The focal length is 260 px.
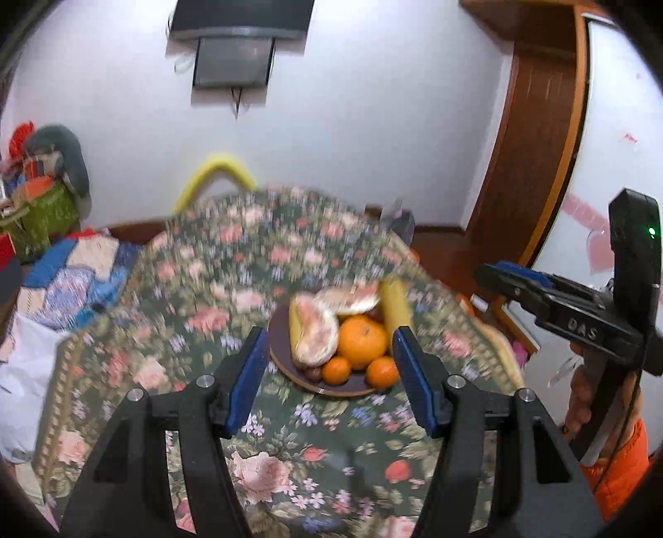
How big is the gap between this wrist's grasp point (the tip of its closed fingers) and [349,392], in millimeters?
173

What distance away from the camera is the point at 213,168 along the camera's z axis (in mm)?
1238

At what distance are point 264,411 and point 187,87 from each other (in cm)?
146.6

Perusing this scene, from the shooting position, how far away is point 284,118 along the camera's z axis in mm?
1242

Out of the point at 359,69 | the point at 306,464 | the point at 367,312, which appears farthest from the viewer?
the point at 359,69

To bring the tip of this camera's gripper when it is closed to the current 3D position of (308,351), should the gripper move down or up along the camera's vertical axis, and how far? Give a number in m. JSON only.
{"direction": "down", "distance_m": 0.059}

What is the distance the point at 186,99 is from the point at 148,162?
1.349 feet

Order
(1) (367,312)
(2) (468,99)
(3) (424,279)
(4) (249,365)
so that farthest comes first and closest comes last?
1. (2) (468,99)
2. (3) (424,279)
3. (1) (367,312)
4. (4) (249,365)

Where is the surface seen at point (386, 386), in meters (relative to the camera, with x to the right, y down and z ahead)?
(0.061, 0.137, 0.263)

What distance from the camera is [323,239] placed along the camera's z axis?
59.0cm

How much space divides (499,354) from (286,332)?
379 mm

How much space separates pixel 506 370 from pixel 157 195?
169.6 centimetres

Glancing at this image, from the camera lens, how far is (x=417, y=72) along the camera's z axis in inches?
49.84

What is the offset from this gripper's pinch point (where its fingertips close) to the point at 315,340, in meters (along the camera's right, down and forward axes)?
(-0.019, 0.049, 0.151)

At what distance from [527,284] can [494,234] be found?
219.7 centimetres

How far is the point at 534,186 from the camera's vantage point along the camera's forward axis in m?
1.443

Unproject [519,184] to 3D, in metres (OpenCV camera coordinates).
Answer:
(1.516, -0.672, 1.583)

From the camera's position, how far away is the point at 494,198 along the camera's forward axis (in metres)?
1.844

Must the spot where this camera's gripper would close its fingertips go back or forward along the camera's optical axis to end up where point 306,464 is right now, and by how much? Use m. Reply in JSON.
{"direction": "forward", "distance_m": 0.063}

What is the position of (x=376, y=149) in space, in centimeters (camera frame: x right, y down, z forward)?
(29.5, -78.4, 155.1)

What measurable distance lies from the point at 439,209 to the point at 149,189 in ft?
7.289

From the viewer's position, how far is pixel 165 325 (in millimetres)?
290

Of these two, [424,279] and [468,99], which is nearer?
[424,279]

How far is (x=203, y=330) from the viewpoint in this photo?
31.6 cm

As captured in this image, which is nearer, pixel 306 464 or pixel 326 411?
pixel 306 464

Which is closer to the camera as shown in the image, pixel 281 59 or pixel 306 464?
pixel 306 464

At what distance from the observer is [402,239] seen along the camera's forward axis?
5.131ft
